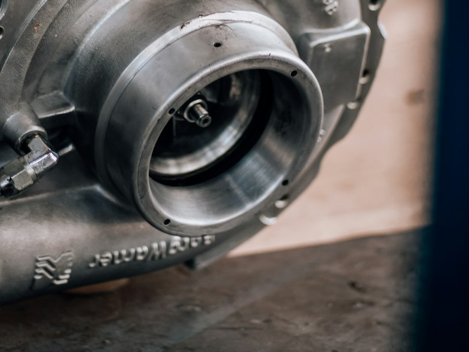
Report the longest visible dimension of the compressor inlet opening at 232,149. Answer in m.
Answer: 0.113 metres or so.
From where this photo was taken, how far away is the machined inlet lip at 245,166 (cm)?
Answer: I'd say 80.5 centimetres.
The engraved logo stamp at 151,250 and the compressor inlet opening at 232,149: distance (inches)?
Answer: About 2.9 inches, straight-line.
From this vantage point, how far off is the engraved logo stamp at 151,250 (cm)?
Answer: About 80.5 centimetres from the camera.
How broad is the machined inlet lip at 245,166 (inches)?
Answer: The machined inlet lip at 245,166: about 4.7 inches.
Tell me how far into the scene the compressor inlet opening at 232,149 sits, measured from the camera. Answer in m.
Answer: About 0.816 metres from the camera.
